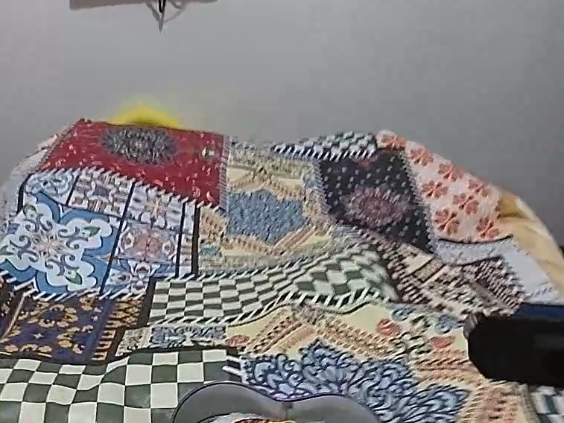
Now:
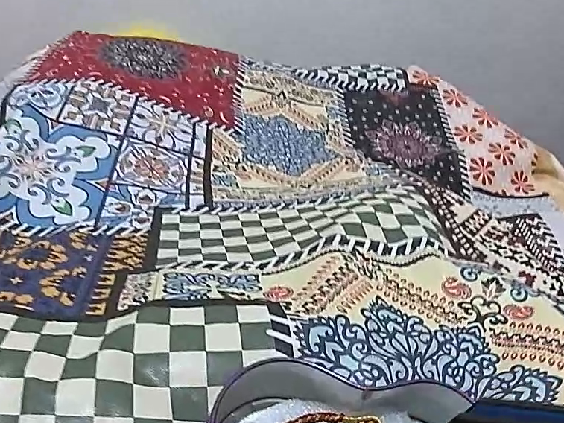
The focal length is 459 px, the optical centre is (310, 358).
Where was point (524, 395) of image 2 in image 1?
[434, 406]
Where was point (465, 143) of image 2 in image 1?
[431, 198]
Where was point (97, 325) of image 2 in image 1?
[100, 367]
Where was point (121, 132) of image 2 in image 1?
[121, 214]
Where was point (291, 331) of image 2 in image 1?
[241, 367]
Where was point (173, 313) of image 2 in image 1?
[155, 356]
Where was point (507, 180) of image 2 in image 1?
[472, 228]
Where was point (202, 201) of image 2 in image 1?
[189, 270]
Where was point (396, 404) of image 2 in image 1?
[315, 414]
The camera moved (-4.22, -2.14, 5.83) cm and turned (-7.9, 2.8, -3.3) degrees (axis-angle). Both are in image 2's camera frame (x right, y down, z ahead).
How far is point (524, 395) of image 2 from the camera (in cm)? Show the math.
In image 1: (434, 406)
Lens distortion: too large to triangulate
Estimated depth ≈ 19.6 cm
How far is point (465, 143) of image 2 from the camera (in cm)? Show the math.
In image 1: (431, 198)
Lens distortion: too large to triangulate
Estimated depth ≈ 53.0 cm
